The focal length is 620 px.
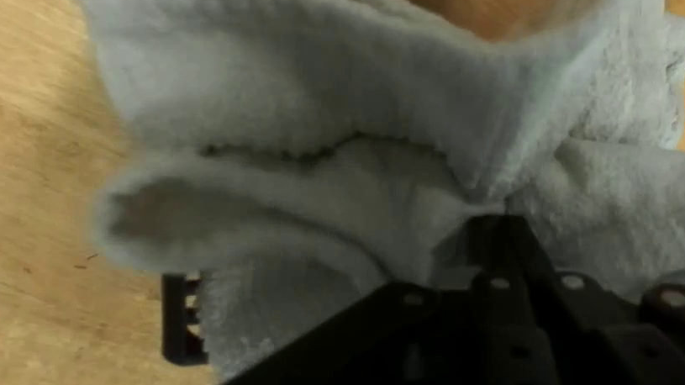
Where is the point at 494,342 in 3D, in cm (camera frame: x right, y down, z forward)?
(2.5, 2.4, 9.8)

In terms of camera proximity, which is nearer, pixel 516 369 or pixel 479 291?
pixel 516 369

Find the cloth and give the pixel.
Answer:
(297,67)

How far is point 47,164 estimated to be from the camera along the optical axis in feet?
0.876

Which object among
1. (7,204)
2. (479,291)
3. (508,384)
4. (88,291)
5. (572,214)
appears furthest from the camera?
(88,291)

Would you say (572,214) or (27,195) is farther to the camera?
(27,195)

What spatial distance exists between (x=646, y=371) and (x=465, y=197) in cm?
9.3

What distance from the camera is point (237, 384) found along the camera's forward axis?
98mm

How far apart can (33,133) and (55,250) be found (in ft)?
0.173

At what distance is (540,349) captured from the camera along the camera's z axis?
0.317 ft

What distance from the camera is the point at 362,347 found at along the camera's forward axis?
0.105 meters

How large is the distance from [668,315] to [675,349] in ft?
0.066

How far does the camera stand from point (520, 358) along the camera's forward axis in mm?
94

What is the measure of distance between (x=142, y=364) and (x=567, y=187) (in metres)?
0.225

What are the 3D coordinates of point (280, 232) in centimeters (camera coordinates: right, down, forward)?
(-1.8, 1.2, 18.9)

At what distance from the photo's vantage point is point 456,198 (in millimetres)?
177

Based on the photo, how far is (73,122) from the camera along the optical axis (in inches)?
10.39

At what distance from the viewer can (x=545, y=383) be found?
8.8 cm
